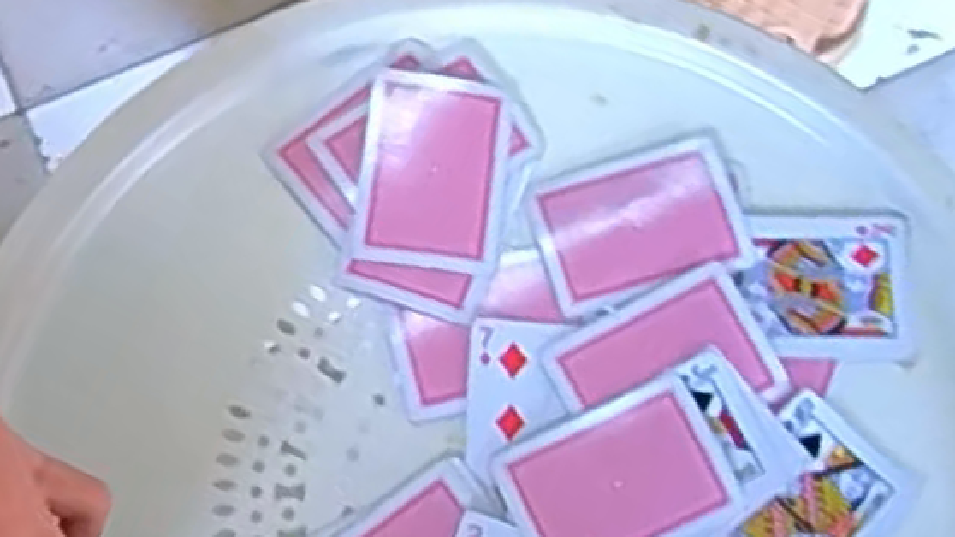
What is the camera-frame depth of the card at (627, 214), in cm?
50.3
